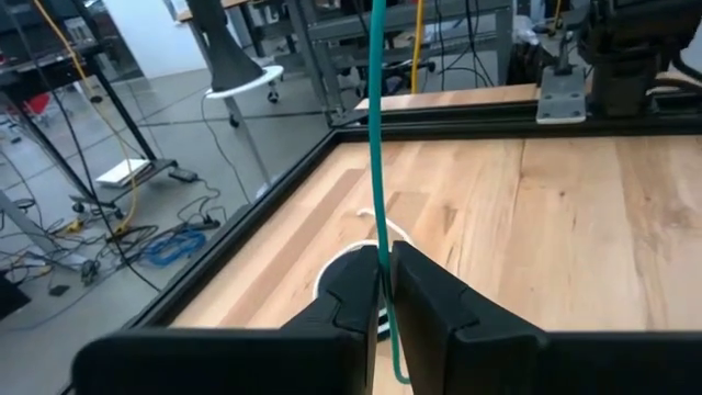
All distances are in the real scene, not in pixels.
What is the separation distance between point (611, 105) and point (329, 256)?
1.125ft

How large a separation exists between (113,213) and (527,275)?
265.9 cm

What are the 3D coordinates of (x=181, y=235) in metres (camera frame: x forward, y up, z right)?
(1.909, -0.185, -0.930)

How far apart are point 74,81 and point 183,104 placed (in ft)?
6.684

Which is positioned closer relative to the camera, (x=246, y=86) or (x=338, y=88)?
(x=246, y=86)

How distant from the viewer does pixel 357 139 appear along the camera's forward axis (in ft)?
1.797

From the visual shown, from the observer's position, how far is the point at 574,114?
40.4cm

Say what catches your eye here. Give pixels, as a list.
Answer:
- teal cord [381,258]

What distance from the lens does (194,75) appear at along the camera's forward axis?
5151mm

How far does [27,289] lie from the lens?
1.881 meters

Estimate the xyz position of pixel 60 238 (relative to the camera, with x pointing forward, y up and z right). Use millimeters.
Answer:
(2237, -239, -1866)

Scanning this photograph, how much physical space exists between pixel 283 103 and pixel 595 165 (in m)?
3.362

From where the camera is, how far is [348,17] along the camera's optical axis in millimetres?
2146

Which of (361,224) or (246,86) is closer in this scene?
(361,224)

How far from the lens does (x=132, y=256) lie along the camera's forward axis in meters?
1.879

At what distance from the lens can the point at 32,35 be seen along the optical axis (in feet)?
6.073

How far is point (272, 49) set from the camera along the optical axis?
11.110 feet

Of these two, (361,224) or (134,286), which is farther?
(134,286)
